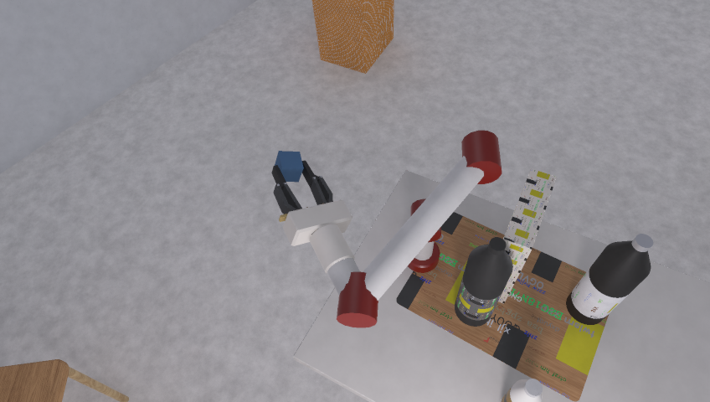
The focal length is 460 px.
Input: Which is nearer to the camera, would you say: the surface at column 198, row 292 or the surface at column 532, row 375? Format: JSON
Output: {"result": "surface at column 532, row 375"}
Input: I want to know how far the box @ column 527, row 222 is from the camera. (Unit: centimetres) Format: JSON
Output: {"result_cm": 93.6}
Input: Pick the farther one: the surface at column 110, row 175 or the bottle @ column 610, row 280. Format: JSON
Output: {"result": "surface at column 110, row 175"}
